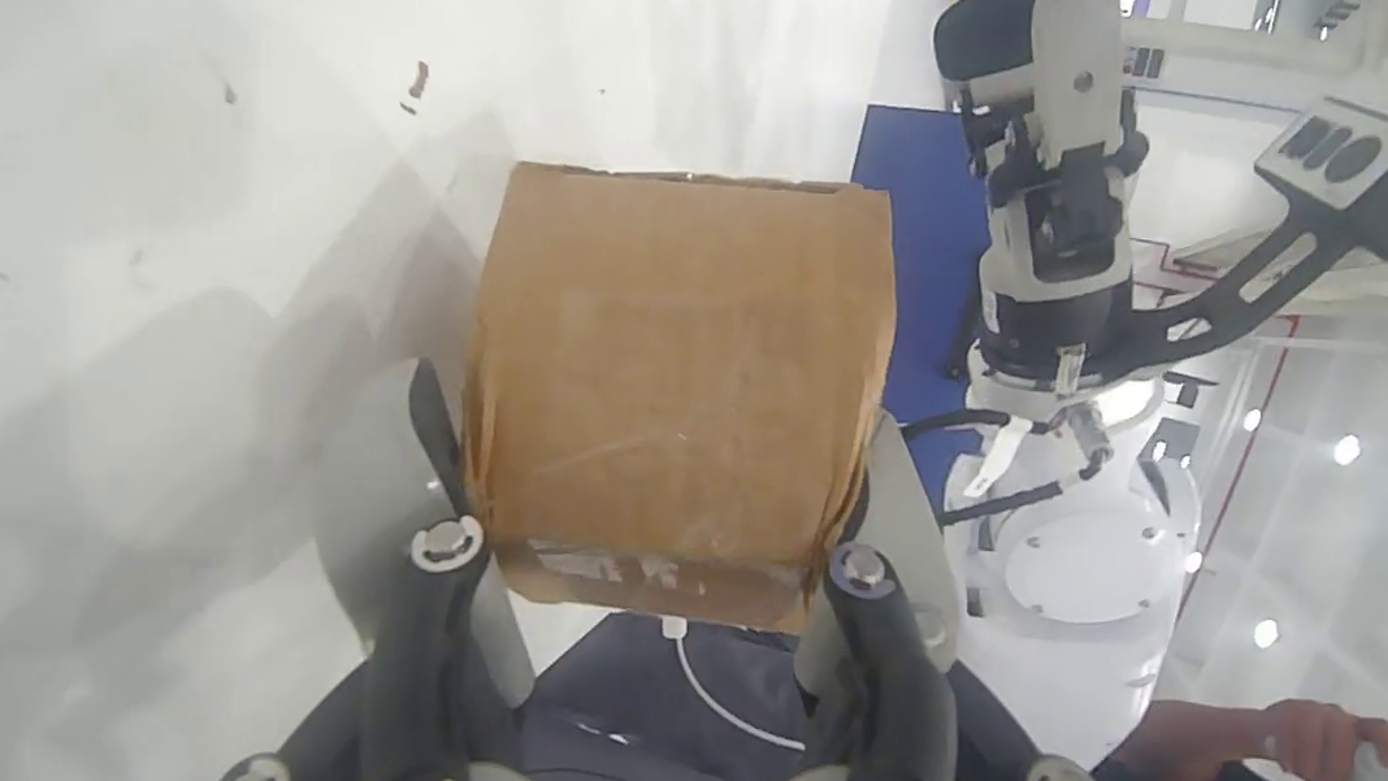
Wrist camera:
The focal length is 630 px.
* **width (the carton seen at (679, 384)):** 7.4 cm
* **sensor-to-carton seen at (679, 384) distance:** 11.0 cm
